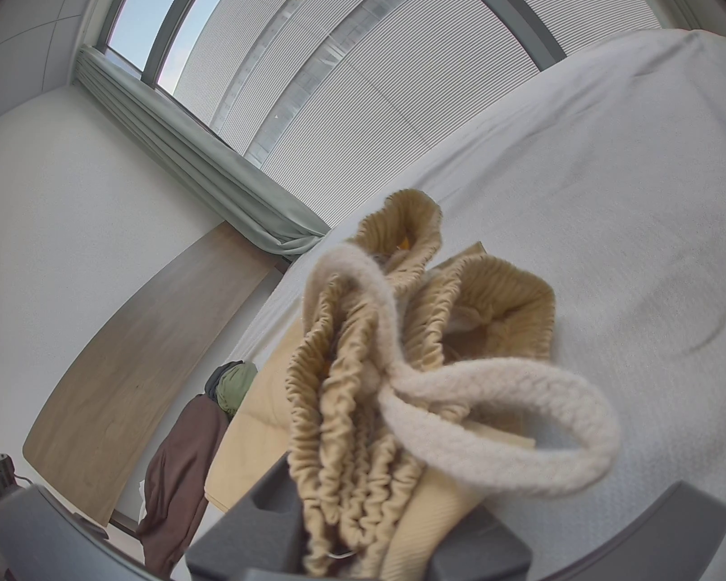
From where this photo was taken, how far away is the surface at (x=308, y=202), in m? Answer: Roughly 1.20 metres.
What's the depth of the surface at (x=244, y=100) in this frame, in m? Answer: Looks like 0.91 metres.
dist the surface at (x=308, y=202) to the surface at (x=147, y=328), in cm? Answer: roughly 97 centimetres
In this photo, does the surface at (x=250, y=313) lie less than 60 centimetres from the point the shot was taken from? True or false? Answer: false
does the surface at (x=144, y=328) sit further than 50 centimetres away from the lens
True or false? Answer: true
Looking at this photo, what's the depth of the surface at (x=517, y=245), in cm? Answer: The camera is 15 centimetres from the surface at (x=517, y=245).
